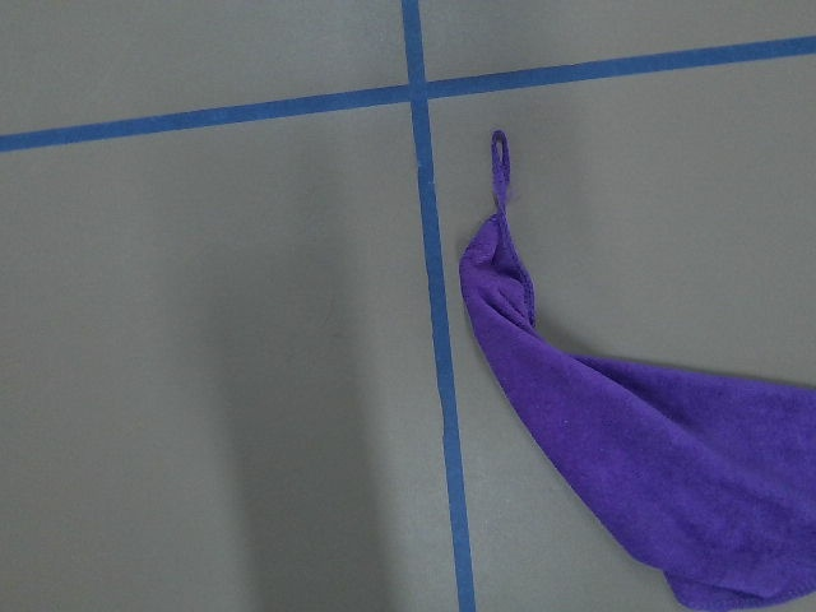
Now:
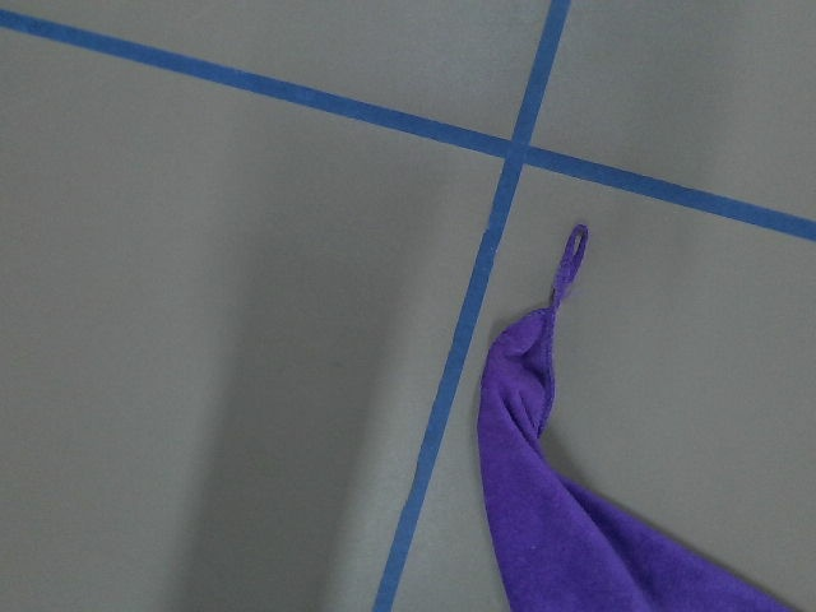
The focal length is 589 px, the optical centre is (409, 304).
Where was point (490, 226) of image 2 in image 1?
[420, 163]
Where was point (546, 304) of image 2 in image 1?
[494, 210]
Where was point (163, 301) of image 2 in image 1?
[166, 340]
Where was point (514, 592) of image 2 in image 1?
[566, 468]
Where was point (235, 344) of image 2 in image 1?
[242, 353]
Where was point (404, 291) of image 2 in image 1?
[369, 248]
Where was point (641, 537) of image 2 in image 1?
[656, 377]
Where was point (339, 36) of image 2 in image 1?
[229, 54]
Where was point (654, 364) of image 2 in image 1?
[607, 224]
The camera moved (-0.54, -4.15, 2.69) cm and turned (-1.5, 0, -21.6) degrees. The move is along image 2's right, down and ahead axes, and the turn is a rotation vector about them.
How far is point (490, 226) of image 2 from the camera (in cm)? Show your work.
Match in image 1: (420, 163)
Lens distortion: small
Without the rotation = (420, 163) rotated by (1.5, 0, 21.6) degrees = (474, 161)
Disparity in y = 161 − 226 = -65 px
Pixels from centre = 161 − 304 = -143 px
Depth = (focal length × move down − pixels from centre × move ahead) ÷ disparity = (589 × (-4.15) − (-143) × 2.69) ÷ (-65) = (-2444.35 − (-384.67)) ÷ (-65) = -2059.68 ÷ (-65) = 31.7 cm
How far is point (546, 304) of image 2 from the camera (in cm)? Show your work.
Match in image 1: (494, 210)
Lens distortion: small
Without the rotation = (494, 210) rotated by (1.5, 0, 21.6) degrees = (526, 233)
Disparity in y = 233 − 304 = -71 px
Pixels from centre = 233 − 304 = -71 px
Depth = (focal length × move down − pixels from centre × move ahead) ÷ disparity = (589 × (-4.15) − (-71) × 2.69) ÷ (-71) = (-2444.35 − (-190.99)) ÷ (-71) = -2253.36 ÷ (-71) = 31.7 cm
